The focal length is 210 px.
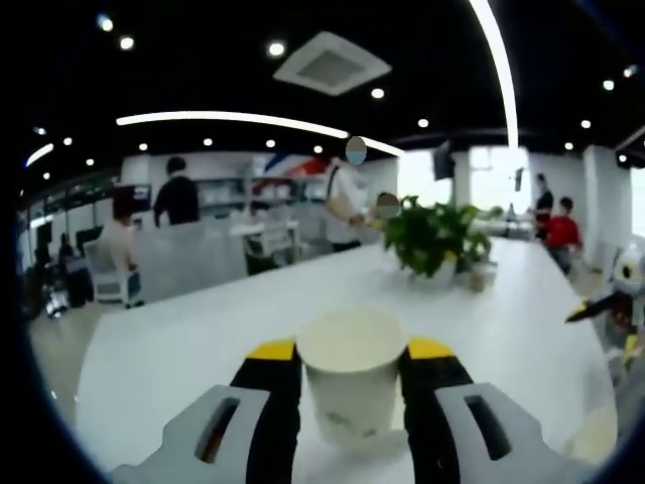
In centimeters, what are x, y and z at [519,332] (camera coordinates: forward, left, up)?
(35.2, -41.8, -20.1)

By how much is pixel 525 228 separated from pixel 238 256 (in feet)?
12.504

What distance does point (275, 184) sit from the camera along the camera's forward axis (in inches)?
198.87

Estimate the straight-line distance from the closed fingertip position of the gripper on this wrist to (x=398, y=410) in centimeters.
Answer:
23.1

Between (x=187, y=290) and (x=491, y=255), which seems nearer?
(x=187, y=290)

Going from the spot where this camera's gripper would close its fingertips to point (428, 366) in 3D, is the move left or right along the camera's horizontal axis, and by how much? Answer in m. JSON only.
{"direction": "right", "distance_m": 0.038}

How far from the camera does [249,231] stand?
248.2 cm

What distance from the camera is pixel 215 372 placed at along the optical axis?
0.989 feet

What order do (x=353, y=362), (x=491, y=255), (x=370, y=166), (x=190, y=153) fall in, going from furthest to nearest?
(x=370, y=166) → (x=190, y=153) → (x=491, y=255) → (x=353, y=362)

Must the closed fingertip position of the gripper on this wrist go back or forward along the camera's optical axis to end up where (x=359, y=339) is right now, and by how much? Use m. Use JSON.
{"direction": "back", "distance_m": 0.021}

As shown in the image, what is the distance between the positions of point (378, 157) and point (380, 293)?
6.177 m

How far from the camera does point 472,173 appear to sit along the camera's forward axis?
438.6 centimetres

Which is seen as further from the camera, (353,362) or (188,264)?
(188,264)

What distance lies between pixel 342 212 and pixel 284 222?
5.127 feet

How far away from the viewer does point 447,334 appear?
0.413 meters

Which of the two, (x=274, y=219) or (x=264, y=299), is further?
(x=274, y=219)

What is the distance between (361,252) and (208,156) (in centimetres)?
455.8

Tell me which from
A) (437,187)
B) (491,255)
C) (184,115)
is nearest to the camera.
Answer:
(491,255)

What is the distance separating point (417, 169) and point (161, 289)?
5.872 meters

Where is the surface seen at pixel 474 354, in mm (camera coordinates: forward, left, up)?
(329, -258, -211)

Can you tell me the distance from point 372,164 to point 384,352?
6702 millimetres

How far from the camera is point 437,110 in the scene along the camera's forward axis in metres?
3.383

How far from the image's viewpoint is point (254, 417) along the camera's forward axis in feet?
0.150

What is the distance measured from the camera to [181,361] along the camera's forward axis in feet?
1.005

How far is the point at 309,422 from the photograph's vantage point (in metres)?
0.223

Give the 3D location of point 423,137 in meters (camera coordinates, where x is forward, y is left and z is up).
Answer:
(4.424, -1.924, 2.640)

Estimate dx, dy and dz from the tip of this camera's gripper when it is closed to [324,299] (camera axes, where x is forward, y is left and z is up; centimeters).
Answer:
(50.9, 5.6, -10.7)
